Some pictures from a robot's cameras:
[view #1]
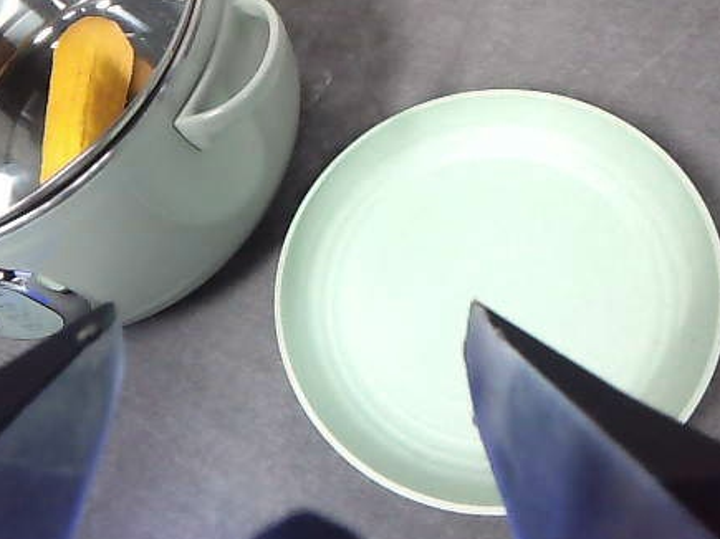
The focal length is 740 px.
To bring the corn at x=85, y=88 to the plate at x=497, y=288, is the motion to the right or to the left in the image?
right
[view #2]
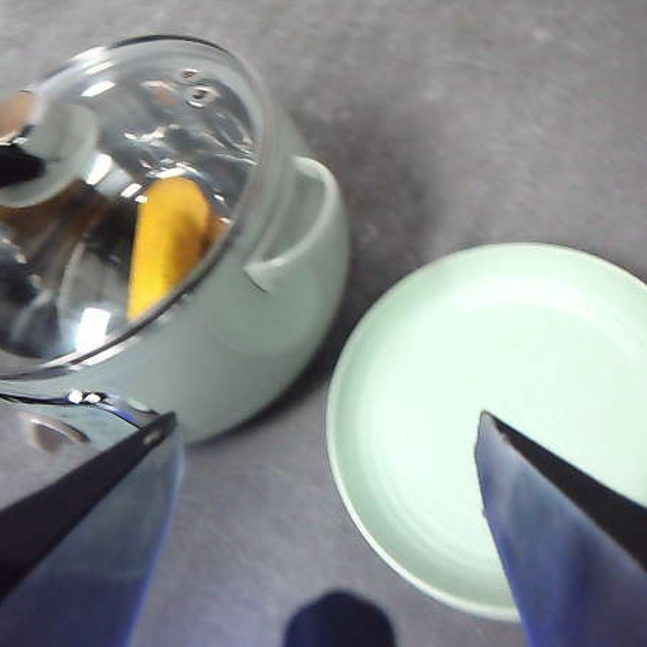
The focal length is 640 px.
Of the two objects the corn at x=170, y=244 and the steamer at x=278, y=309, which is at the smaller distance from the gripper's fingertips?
the steamer
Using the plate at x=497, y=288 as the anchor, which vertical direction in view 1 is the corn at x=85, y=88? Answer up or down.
up
